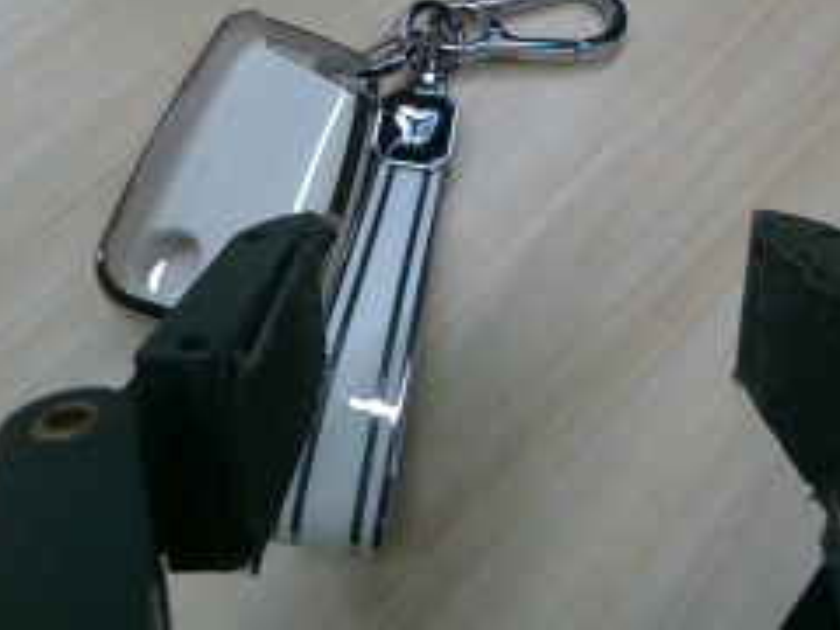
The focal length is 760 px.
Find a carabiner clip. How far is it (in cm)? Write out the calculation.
Location: (484, 12)
Opposite edges: (459, 24), (623, 19)
Size in the image = √((623 - 459)² + (24 - 19)²) = 164 px
Actual size ≈ 3.7 cm
Distance from the camera = focal length · actual size / size in the image = 760 · 3.7 / 164 = 17.1 cm
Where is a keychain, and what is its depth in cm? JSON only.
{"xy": [309, 127], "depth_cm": 14.7}
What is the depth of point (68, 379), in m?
0.138
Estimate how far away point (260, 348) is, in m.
0.076
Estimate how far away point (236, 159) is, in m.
0.143
